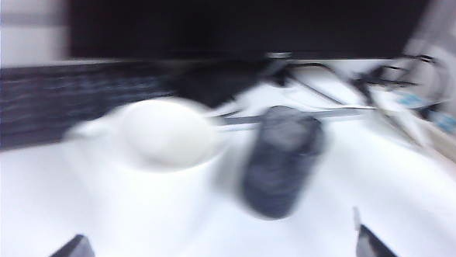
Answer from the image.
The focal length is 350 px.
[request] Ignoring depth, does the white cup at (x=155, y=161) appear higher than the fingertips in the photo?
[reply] yes
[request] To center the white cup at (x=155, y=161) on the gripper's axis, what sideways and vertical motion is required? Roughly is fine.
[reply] 8 cm left; 12 cm down
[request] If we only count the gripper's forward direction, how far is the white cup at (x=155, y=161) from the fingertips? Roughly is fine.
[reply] 19 cm
